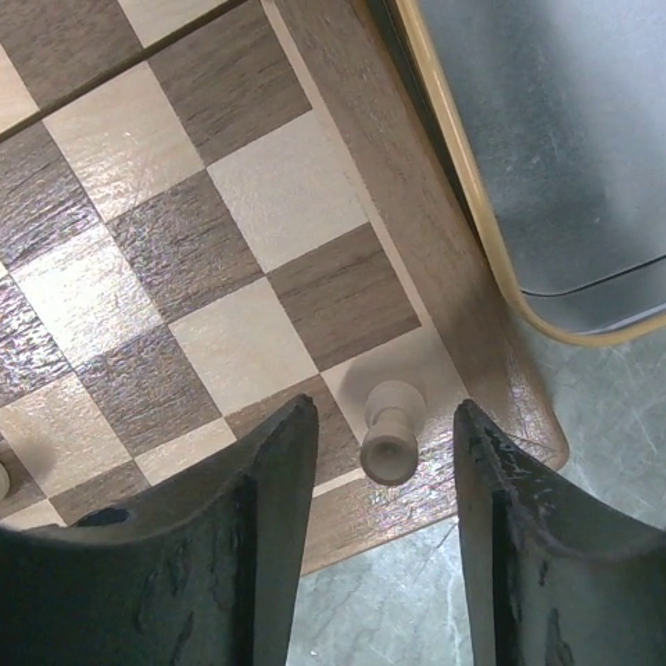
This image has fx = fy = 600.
Operator: sideways offset the board located at 86,293 vs gripper
I need it in millimetres. No need to be exact.
Robot: 80mm to the left
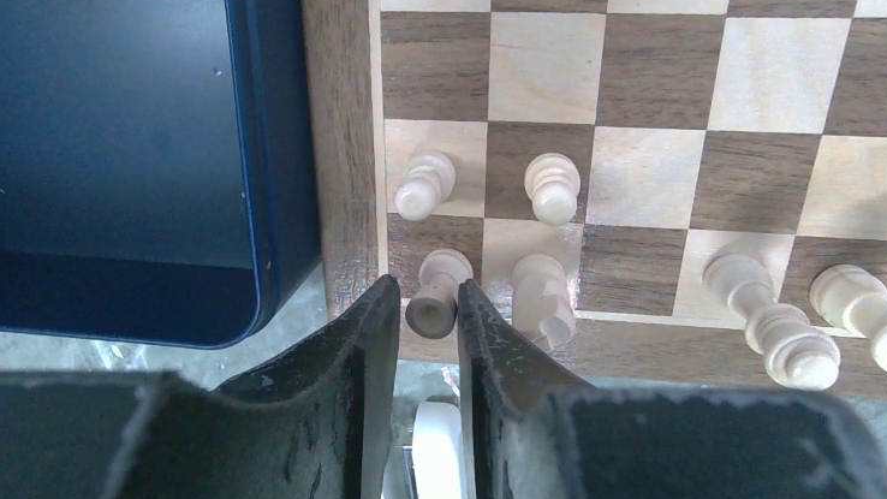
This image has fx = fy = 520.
Operator: sideways offset the board located at 347,114 vs gripper
I need it in millimetres. No need to be exact.
Robot: 25mm to the left
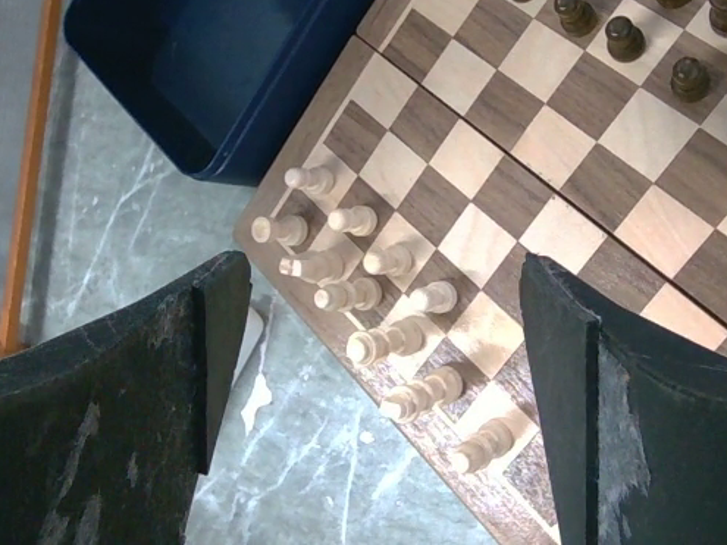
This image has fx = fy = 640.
Operator: sideways offset the board located at 519,146 vs gripper
I need it in millimetres. No need to be exact.
Robot: 58mm to the right
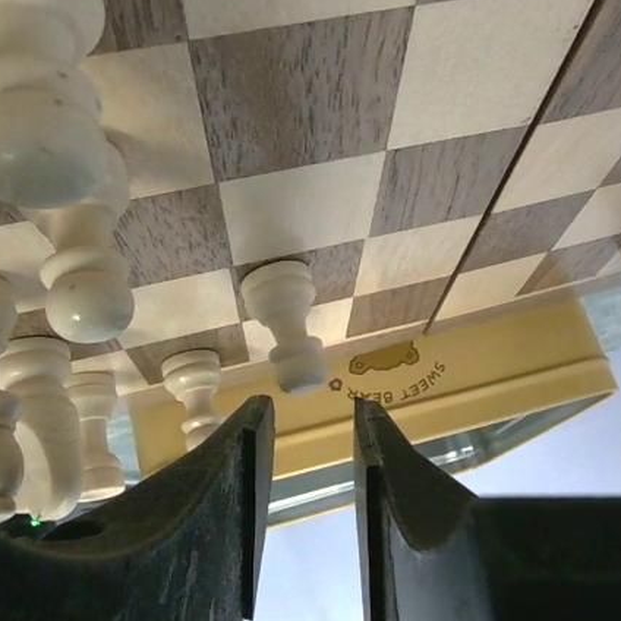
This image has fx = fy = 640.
Operator: sideways offset the board located at 292,195 vs gripper
I need it in millimetres. No need to be exact.
Robot: 3mm to the left
